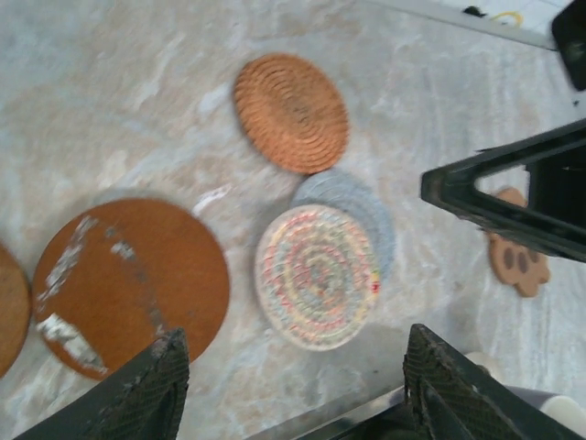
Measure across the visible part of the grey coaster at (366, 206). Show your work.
True size: about 10.2 cm
Edges: (305, 178), (394, 249)
Size in the image = sqrt((394 - 305)^2 + (249 - 178)^2) = 114 px
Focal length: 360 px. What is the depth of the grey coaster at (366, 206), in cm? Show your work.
Distance from the camera = focal length * true size / size in the image = 360 * 10.2 / 114 = 32.2 cm
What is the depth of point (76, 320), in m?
0.194
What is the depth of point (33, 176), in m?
0.208
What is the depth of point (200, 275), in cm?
23.0
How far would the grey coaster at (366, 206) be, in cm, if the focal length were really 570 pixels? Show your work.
Distance from the camera = focal length * true size / size in the image = 570 * 10.2 / 114 = 51.0 cm
